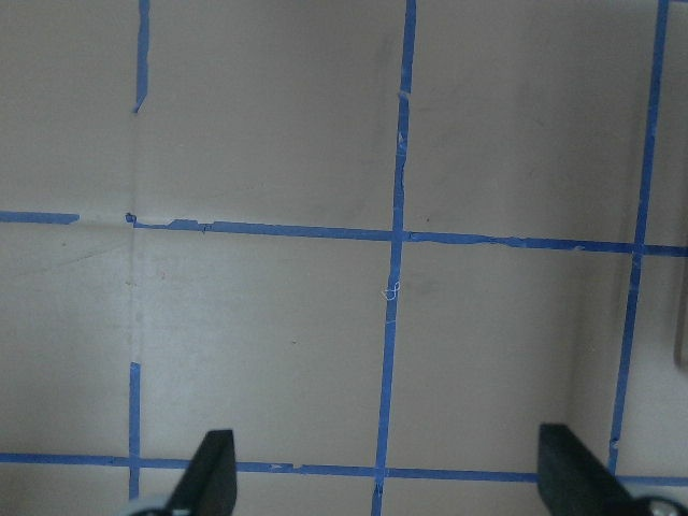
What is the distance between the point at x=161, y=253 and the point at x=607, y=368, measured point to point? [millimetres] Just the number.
455
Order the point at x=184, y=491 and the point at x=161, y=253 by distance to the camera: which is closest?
point at x=184, y=491
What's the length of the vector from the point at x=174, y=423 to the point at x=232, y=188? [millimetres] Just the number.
238
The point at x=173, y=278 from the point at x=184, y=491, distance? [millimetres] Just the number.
388
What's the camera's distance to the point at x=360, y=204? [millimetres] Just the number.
475
